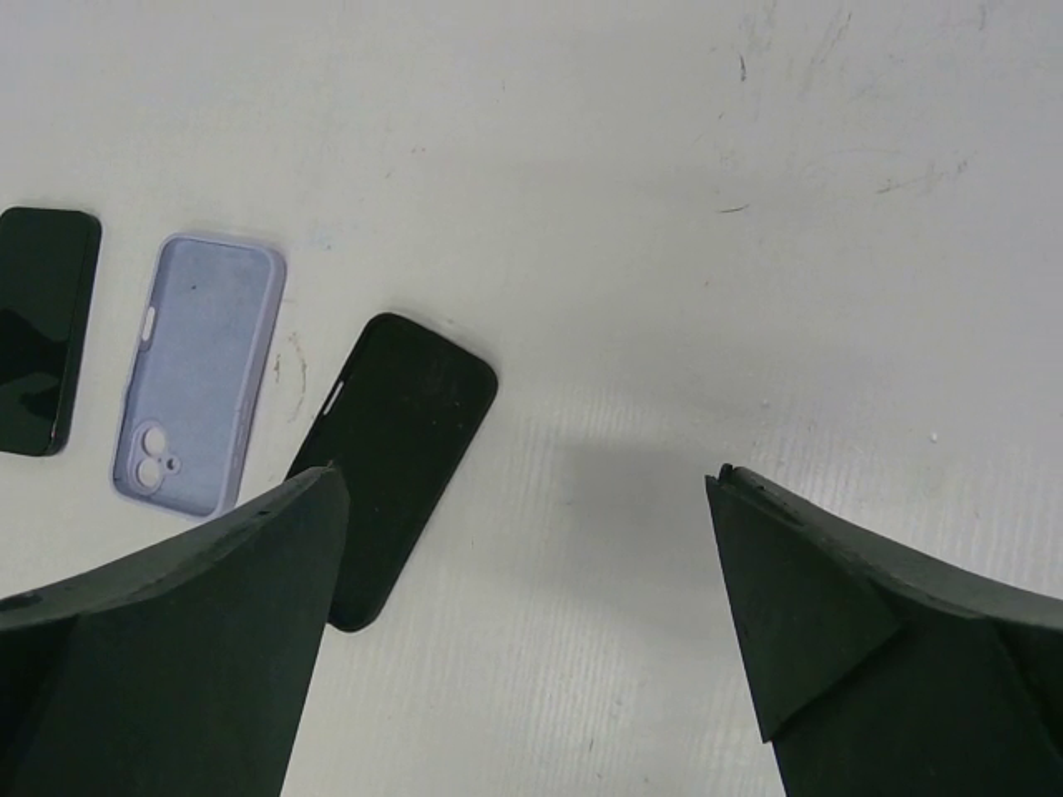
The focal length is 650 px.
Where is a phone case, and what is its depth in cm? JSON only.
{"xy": [216, 289], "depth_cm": 35.4}
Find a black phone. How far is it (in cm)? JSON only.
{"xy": [50, 248], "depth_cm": 37.9}
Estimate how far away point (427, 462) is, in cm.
31.9
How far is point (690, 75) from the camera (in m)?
0.306
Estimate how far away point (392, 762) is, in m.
0.315
